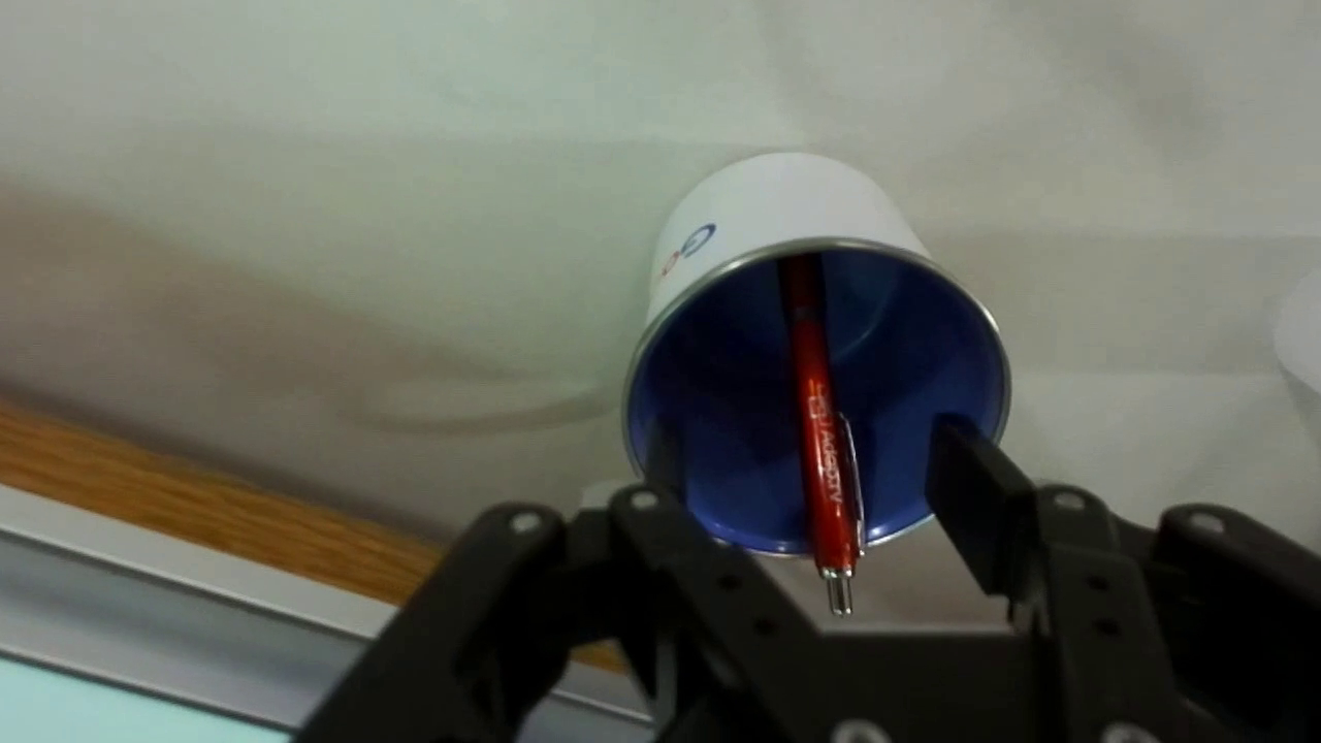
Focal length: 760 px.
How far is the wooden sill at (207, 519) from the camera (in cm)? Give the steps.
Real size ≈ 2.0 cm
Opposite edges: (200, 544), (222, 475)
Size in the image = √((222 - 200)² + (544 - 475)²) = 72 px
Depth = focal length · real size / size in the image = 760 · 2.0 / 72 = 21.1 cm
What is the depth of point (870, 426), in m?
0.241
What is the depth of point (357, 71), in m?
0.224
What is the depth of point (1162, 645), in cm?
8.5
